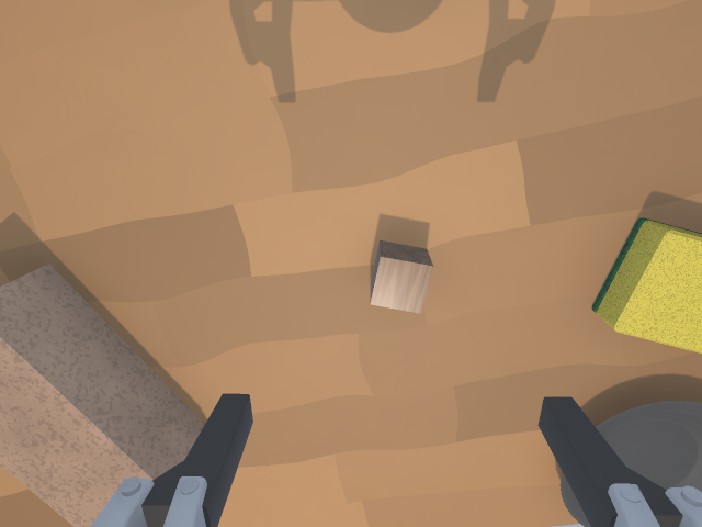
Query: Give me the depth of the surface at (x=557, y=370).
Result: Close to 13 in.
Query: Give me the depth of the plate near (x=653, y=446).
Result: Close to 14 in.
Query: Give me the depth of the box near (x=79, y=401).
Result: Close to 11 in.
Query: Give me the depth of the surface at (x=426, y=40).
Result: Close to 10 in.
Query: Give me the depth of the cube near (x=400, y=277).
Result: Close to 11 in.
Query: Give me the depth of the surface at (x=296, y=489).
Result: Close to 15 in.
